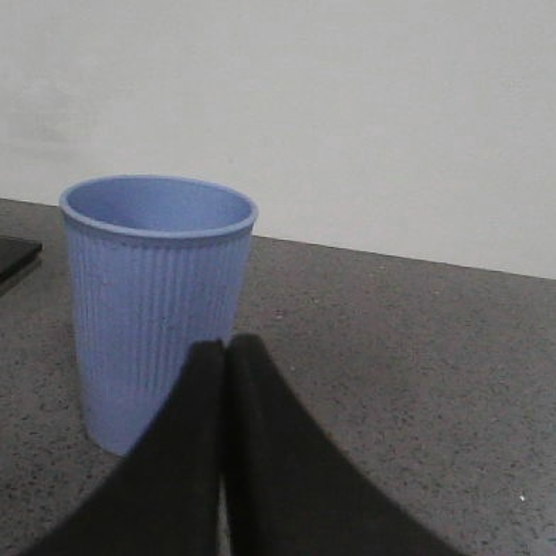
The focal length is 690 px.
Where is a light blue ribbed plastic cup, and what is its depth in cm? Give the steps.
Location: (159, 243)
Opposite edges: (73, 319), (237, 302)
Size in the image = sqrt((237 - 73)^2 + (319 - 302)^2) = 165 px
Real size: about 6.6 cm
Distance = focal length * real size / size in the image = 690 * 6.6 / 165 = 27.6 cm
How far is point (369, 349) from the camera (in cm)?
41.2
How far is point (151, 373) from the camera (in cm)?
26.5
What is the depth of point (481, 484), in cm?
30.2
